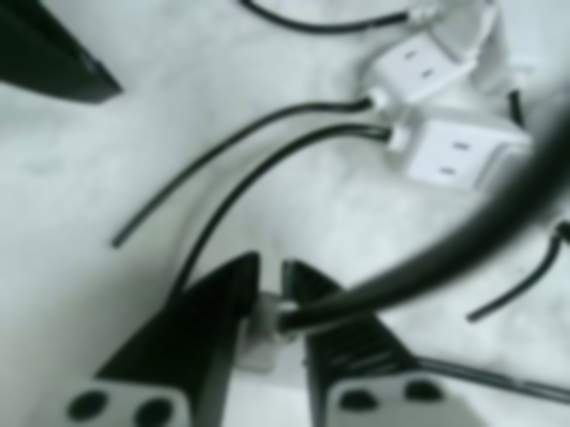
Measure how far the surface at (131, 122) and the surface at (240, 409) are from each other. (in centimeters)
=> 12.3 centimetres
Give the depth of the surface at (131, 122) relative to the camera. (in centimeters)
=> 17.4 centimetres
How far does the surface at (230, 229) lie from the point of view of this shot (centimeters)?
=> 16.5 centimetres
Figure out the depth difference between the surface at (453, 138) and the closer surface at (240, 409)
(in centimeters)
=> 3.4 centimetres
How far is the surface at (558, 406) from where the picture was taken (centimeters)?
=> 16.0 centimetres
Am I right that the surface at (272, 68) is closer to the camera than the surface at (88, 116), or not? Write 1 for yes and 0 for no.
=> 0
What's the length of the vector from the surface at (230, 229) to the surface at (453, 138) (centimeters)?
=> 10.5 centimetres
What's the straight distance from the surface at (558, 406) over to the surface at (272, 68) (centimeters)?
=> 19.1 centimetres
